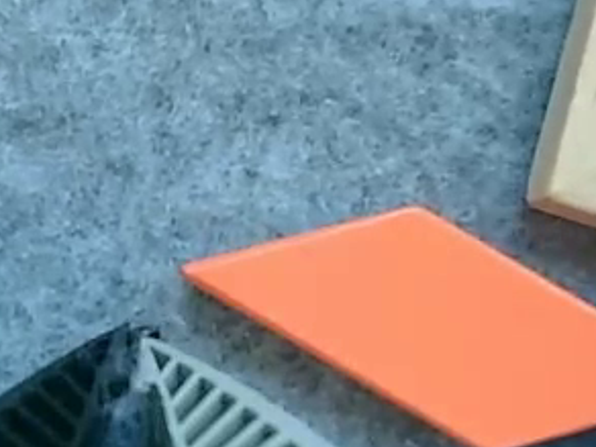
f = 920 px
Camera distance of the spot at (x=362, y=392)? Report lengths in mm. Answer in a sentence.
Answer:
From where the picture was taken, the spot at (x=362, y=392) is about 134 mm away.
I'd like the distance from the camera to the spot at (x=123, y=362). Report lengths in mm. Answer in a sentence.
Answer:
Along the camera's viewing axis, the spot at (x=123, y=362) is 121 mm out.
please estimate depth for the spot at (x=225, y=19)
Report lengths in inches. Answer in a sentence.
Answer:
Along the camera's viewing axis, the spot at (x=225, y=19) is 5.3 in out.
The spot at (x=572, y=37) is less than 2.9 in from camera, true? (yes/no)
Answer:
no
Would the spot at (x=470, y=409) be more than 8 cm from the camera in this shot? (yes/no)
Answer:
yes
